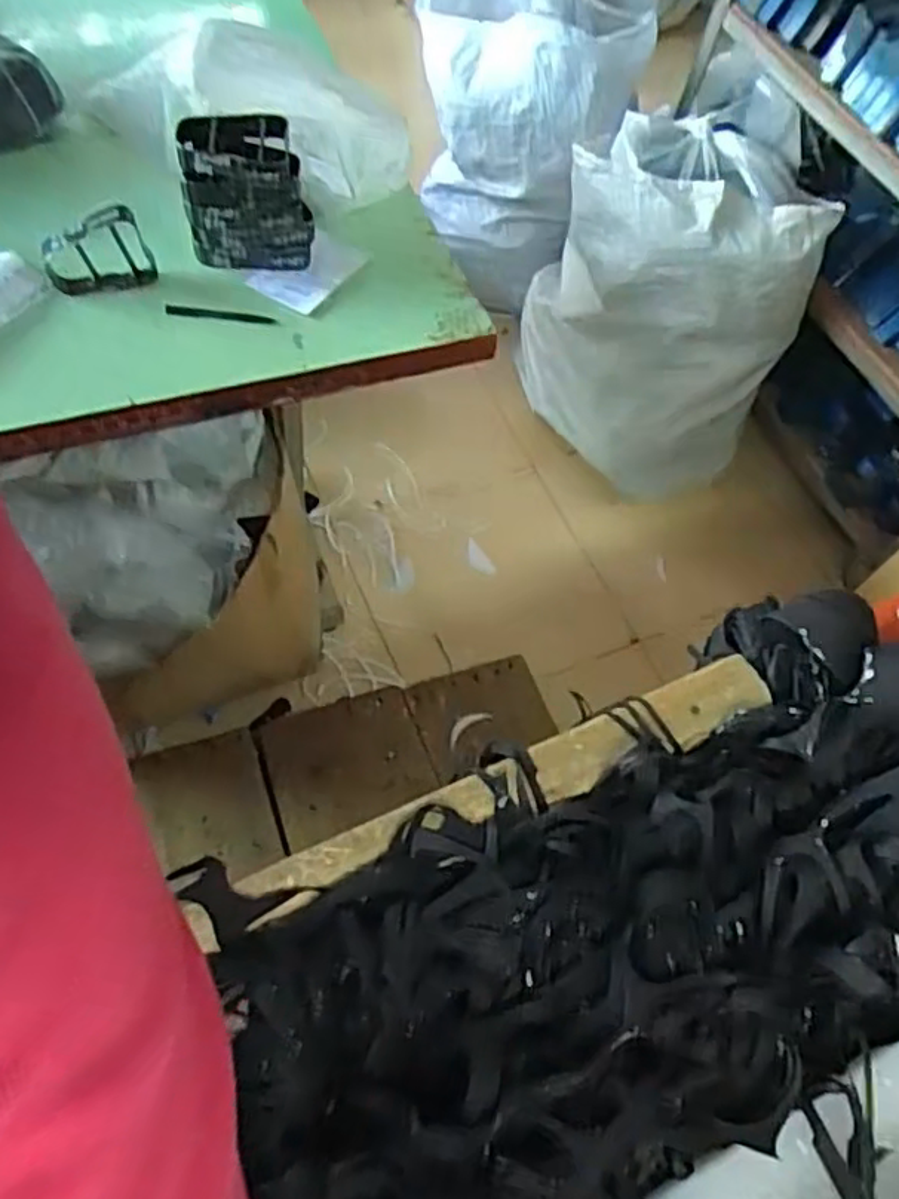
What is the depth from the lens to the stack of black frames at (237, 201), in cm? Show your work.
Edges: (247, 114), (247, 270)
True span across the view ≈ 19.2 cm
Span in pixels = 270 - 114 = 156 px
Focal length ≈ 840 px
Distance = focal length × true span / span in pixels = 840 × 19.2 / 156 = 103.4 cm
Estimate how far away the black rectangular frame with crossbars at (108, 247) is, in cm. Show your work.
Edges: (50, 281), (142, 235)
True span across the view ≈ 12.1 cm
Span in pixels = √((142 - 50)² + (281 - 235)²) = 103 px
Distance = focal length × true span / span in pixels = 840 × 12.1 / 103 = 98.7 cm
